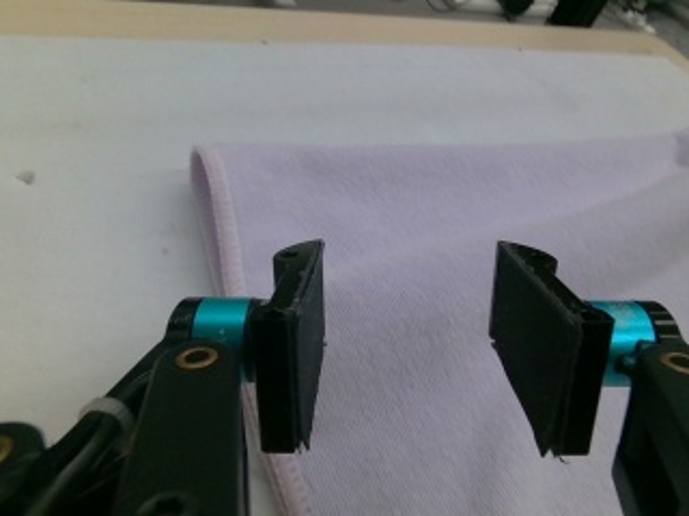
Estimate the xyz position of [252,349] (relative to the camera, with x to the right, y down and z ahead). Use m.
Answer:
(-0.015, 0.015, 0.077)

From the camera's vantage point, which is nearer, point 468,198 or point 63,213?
point 63,213

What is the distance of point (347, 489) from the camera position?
0.135 meters

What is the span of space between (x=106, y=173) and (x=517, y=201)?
0.594ft

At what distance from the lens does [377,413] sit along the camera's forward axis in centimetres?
15.0

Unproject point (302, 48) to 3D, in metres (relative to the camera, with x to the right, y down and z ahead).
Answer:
(-0.024, -0.123, 0.273)

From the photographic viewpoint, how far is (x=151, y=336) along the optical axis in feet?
0.486

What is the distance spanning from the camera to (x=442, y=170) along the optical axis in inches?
8.49

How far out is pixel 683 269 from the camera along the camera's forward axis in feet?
0.774

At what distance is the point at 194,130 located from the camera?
0.209 metres

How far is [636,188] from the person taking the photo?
0.257 meters

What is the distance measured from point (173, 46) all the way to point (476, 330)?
206 mm

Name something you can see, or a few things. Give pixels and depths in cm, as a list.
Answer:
- towel [414, 246]: 18.8 cm

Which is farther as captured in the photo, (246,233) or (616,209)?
(616,209)

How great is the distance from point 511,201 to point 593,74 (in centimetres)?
22.4

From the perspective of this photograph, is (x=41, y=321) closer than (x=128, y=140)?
Yes

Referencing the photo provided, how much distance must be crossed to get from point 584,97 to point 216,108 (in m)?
0.266

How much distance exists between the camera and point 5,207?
0.533ft
